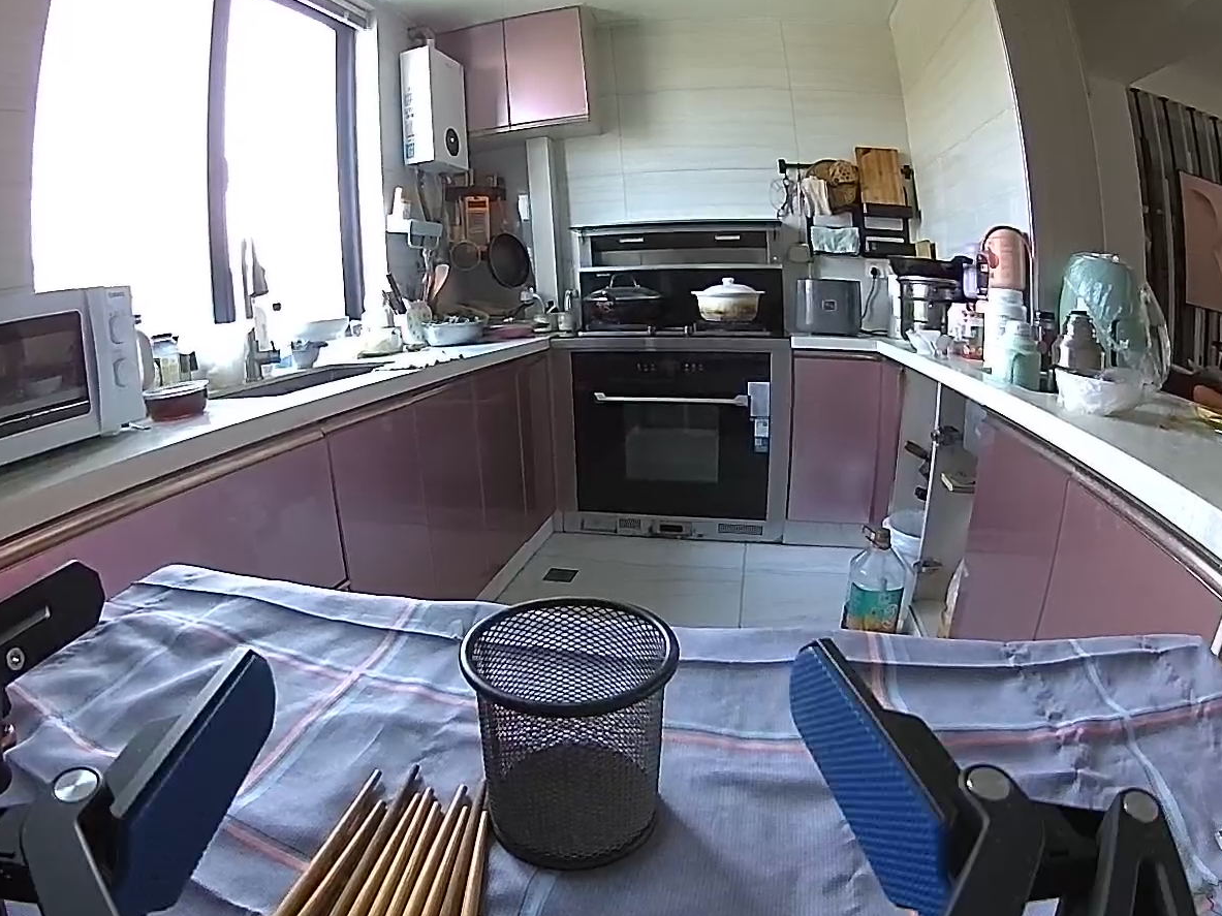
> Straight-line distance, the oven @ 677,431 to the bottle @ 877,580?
1.02 metres
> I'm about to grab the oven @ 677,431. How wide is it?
0.83 metres
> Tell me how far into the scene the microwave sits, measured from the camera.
0.74 metres
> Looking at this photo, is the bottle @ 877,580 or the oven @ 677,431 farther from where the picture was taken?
the oven
